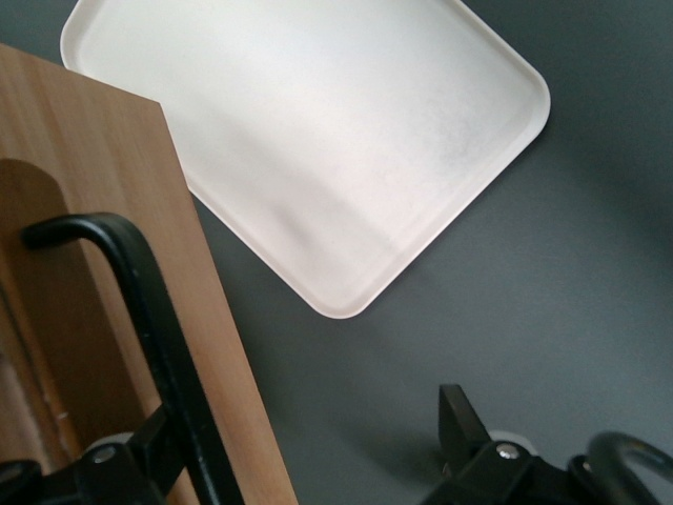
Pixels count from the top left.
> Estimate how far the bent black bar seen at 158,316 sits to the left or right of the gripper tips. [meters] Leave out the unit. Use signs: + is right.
-0.042
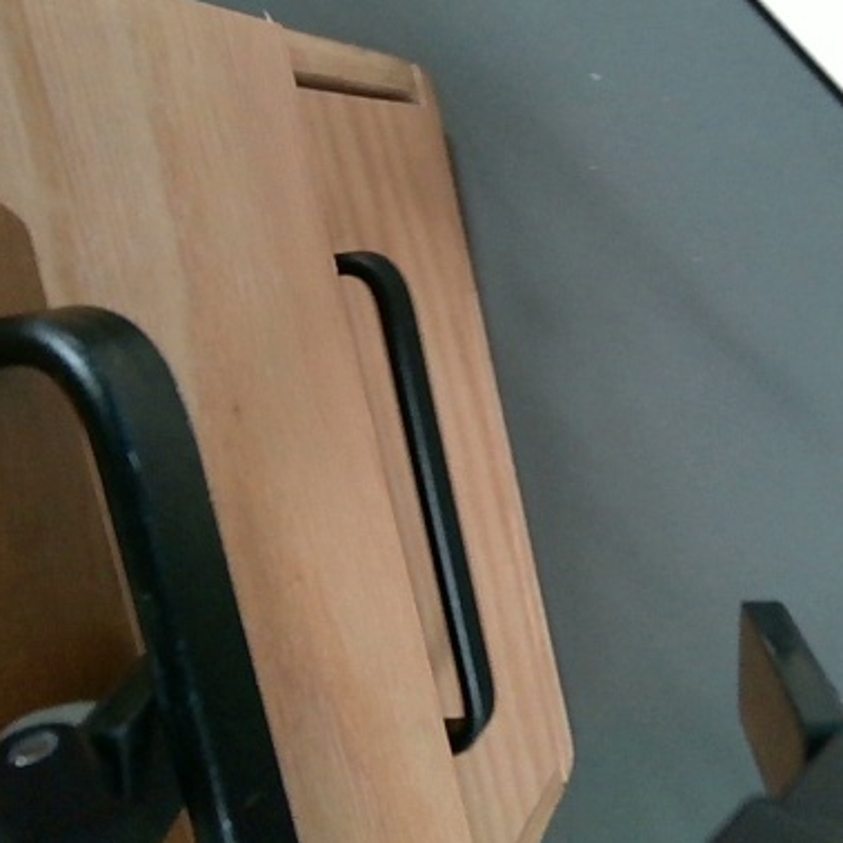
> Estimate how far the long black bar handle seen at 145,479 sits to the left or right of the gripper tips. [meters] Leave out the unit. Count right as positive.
-0.040
